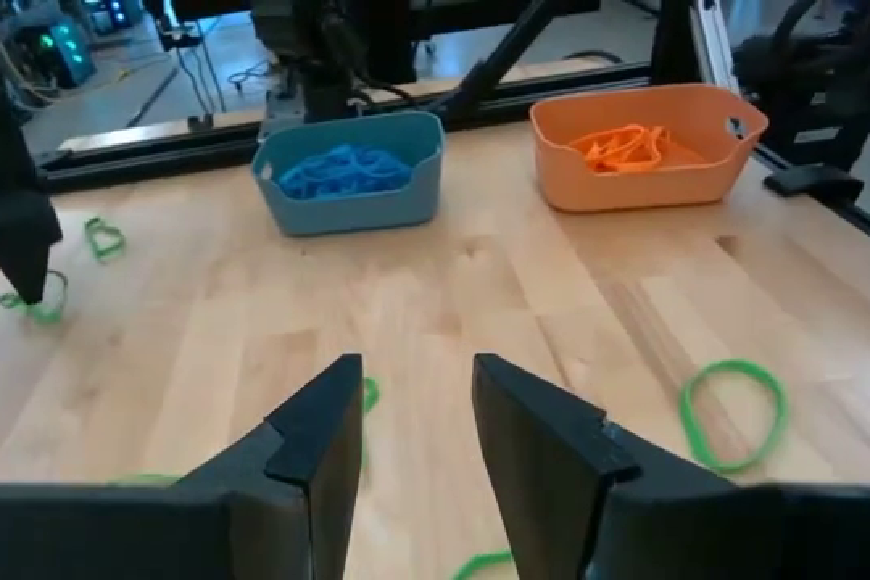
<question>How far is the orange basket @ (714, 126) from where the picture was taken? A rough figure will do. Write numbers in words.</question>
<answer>Forty-one centimetres.</answer>
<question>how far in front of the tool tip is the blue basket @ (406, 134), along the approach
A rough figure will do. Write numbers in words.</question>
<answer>Thirty-nine centimetres.</answer>
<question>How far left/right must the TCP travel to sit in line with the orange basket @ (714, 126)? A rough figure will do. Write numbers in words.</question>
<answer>Right: twenty-six centimetres.</answer>
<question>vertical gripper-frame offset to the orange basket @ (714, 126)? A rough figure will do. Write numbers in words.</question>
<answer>Up: four centimetres.</answer>
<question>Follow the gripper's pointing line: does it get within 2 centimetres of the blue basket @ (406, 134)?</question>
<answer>Nope.</answer>
